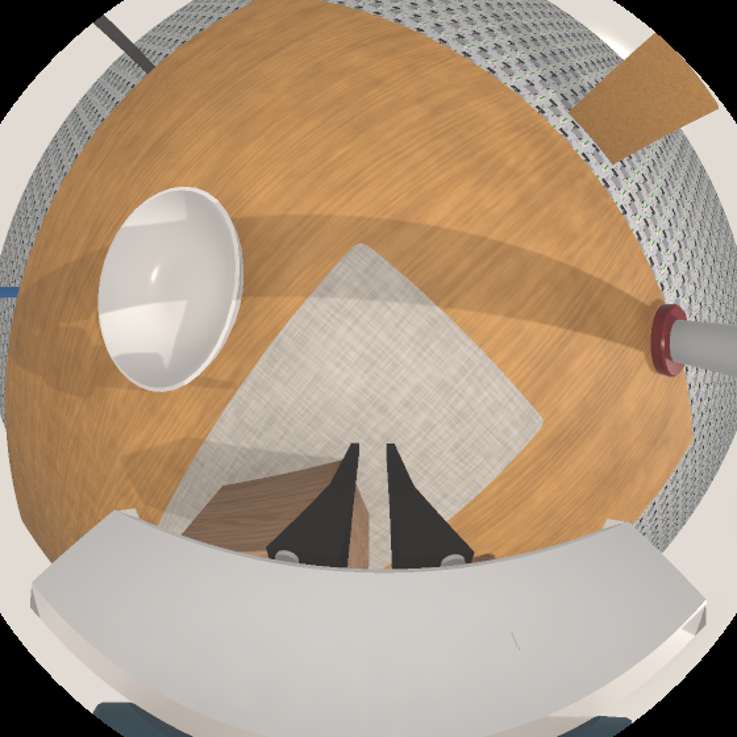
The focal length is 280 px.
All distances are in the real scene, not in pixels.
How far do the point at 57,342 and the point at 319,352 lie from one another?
0.404 m

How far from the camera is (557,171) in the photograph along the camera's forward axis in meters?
0.175

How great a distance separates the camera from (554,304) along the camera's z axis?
19.7 centimetres

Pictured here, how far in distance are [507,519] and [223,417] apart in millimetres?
295

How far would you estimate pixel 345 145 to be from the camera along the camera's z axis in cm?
17.7

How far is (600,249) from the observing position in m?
0.186

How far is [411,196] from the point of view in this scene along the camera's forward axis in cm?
18.5

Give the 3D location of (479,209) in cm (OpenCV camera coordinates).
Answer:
(9.1, -12.9, 18.6)

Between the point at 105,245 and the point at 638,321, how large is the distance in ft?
1.984

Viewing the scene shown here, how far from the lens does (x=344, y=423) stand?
214 millimetres

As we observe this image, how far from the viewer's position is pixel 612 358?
20.4 centimetres

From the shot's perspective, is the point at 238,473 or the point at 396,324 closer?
the point at 396,324

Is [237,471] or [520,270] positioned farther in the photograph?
[237,471]

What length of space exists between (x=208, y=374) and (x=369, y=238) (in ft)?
0.568

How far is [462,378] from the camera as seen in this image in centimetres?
20.8

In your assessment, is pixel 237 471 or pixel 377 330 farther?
pixel 237 471

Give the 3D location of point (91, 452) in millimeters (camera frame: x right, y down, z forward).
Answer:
(-385, 116, 230)
